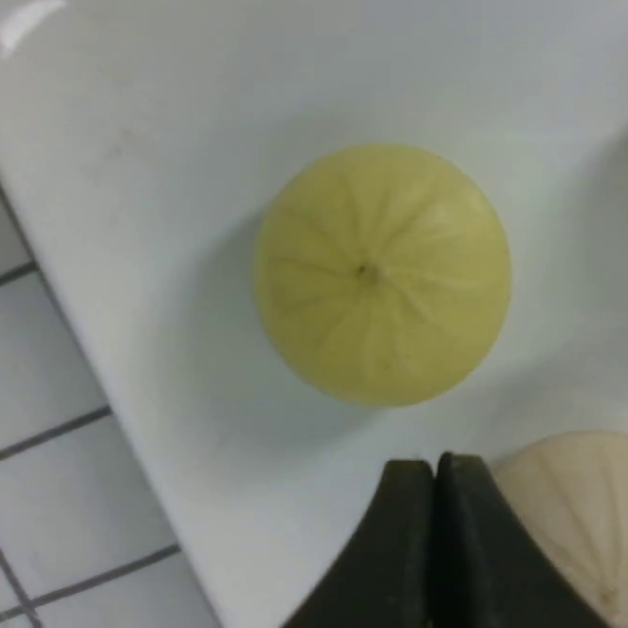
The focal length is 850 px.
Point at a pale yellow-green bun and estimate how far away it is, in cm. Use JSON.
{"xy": [383, 273], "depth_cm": 16.3}
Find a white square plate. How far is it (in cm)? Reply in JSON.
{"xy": [164, 117], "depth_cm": 20.0}
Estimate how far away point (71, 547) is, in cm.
23.0
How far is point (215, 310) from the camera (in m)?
0.209
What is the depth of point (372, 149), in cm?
17.5
